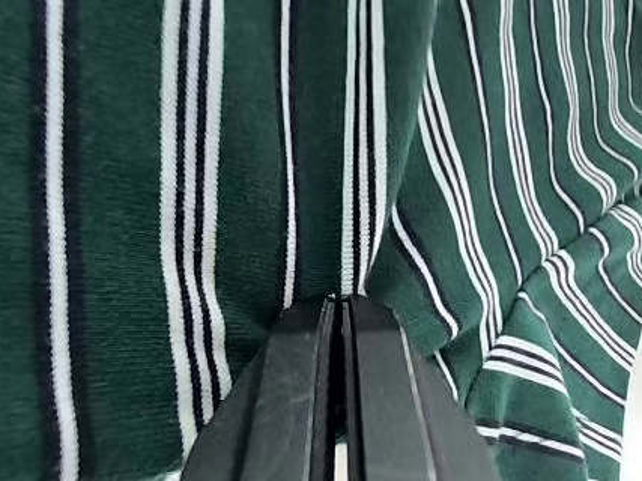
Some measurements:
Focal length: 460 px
From the viewpoint of this photo, the T-shirt at (92,116) is 8 cm away.
A string stretched from the surface at (542,206) to the surface at (60,178) would measure 15 cm.
Looking through the camera, the surface at (542,206) is about 17 cm away.
For the surface at (477,170) versus the surface at (142,445), closer to the camera is the surface at (142,445).
Looking through the camera, the surface at (432,313) is about 11 cm away.
From the lens, the surface at (609,60) is about 21 cm away.
Measured from the camera, the farther of the surface at (60,178) and the surface at (394,38) is the surface at (394,38).
